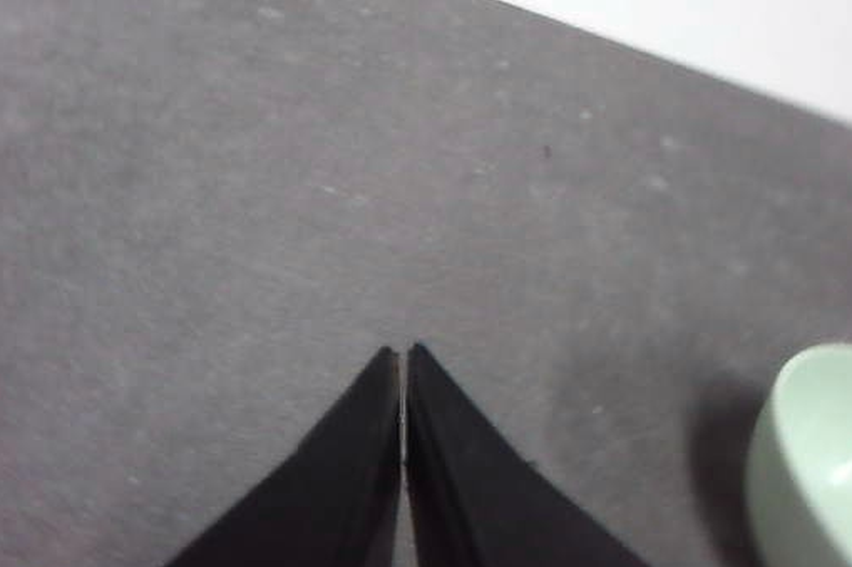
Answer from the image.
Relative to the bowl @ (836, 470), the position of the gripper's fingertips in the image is higher.
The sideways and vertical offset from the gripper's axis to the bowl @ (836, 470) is 6.4in right and 5.2in down.
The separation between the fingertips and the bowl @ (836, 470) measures 9.7in.
